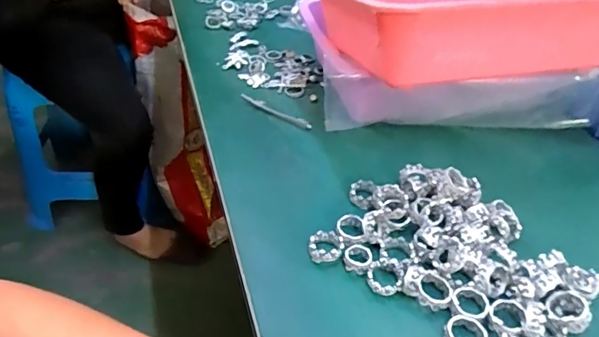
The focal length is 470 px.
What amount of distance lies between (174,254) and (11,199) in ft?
1.63

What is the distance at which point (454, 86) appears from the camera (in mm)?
482

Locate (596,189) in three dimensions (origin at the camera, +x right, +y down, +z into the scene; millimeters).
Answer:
(305, 22, 500)

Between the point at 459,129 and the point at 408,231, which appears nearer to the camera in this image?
the point at 408,231

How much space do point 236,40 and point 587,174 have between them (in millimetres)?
471

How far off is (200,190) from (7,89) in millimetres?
516

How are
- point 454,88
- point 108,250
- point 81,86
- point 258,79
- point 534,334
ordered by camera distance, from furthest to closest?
point 108,250, point 81,86, point 258,79, point 454,88, point 534,334

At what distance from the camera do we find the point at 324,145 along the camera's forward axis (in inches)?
20.22

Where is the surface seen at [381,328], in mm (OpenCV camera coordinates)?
(59, 117, 350)

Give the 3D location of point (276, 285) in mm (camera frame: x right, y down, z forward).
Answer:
(-19, 92, 373)

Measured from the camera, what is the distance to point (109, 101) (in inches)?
38.94

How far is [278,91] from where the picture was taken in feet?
1.95

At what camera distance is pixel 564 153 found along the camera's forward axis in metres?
0.53

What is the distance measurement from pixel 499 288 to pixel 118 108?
851 mm

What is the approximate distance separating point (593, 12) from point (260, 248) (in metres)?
0.37

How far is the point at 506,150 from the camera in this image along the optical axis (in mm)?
531

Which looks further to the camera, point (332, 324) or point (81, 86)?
point (81, 86)

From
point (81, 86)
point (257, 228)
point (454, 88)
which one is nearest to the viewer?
point (257, 228)

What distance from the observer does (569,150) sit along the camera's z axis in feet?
1.76

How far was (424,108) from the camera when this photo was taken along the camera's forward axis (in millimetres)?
513

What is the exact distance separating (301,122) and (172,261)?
2.894 feet

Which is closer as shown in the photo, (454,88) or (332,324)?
(332,324)

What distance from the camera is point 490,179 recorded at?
51.0 centimetres
